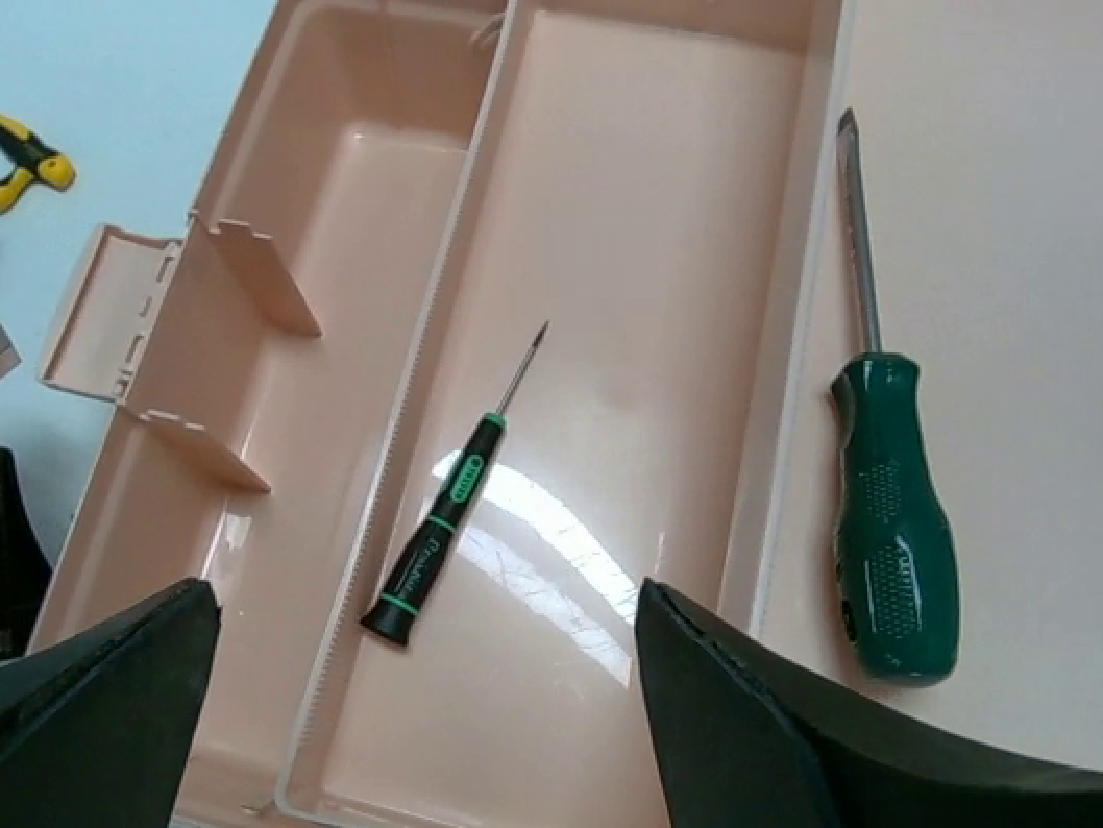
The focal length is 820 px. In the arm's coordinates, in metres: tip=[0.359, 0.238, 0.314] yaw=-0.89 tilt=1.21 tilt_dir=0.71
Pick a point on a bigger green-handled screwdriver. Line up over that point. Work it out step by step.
Bigger green-handled screwdriver: pixel (891, 520)
Going straight down, the gripper lands at: (472, 693)
Gap right in the image ≈ 0.120 m
Gap up in the image ≈ 0.038 m
Image right, in the arm's axes = (cos(yaw), sin(yaw)) = (cos(-0.89), sin(-0.89)) = (0.629, -0.777)
Image up, in the arm's axes = (-sin(yaw), cos(yaw)) = (0.777, 0.629)
Move = gap right × image right + gap up × image up = 0.120 × (0.629, -0.777) + 0.038 × (0.777, 0.629) = (0.105, -0.069) m
Goal = tip + move = (0.359, 0.238) + (0.105, -0.069) = (0.464, 0.169) m
Length of the move = √(0.105² + (-0.069)²) = 0.126 m
Lined up before moving (within 0.02 m)? 0.126 ≥ 0.02, so no
